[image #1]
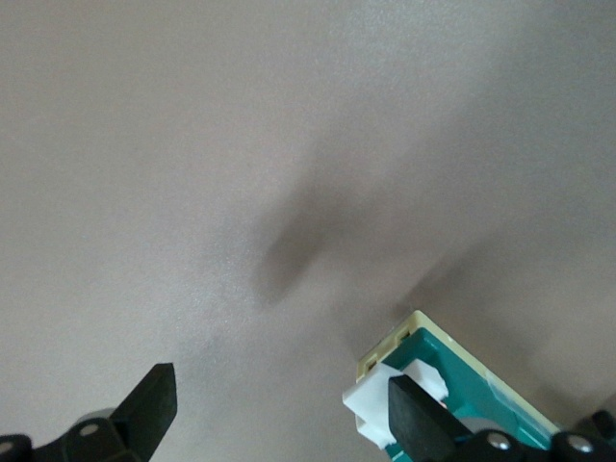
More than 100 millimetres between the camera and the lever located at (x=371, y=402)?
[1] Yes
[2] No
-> [1] Yes
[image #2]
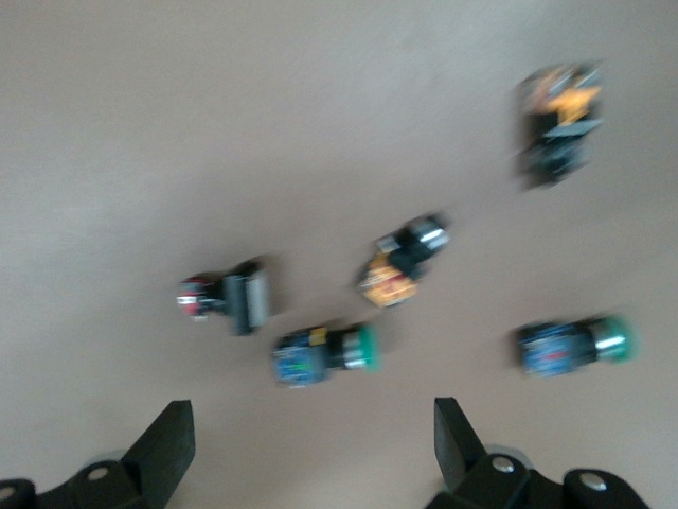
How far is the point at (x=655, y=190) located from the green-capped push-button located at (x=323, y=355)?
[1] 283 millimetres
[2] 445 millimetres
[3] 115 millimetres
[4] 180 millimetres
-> [1] 283 millimetres
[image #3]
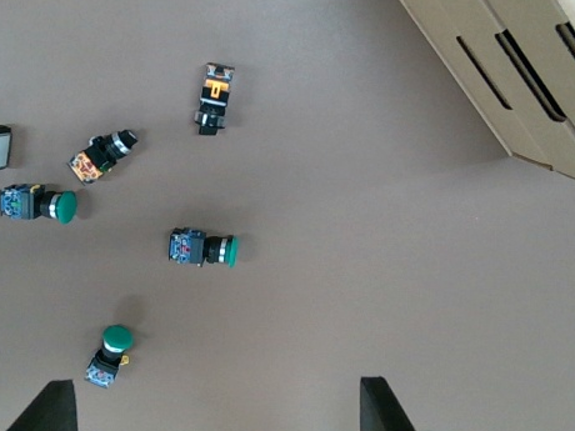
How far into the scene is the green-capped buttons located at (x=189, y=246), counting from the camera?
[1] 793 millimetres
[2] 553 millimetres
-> [2] 553 millimetres
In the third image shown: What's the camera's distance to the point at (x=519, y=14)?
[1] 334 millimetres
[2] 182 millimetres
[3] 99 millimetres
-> [1] 334 millimetres
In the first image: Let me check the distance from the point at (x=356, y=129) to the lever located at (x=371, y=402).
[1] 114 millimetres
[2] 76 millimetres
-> [1] 114 millimetres
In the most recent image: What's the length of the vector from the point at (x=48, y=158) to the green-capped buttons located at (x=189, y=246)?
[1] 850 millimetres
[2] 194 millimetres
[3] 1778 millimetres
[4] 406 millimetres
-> [2] 194 millimetres
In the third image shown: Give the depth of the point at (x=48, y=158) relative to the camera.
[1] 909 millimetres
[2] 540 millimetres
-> [2] 540 millimetres
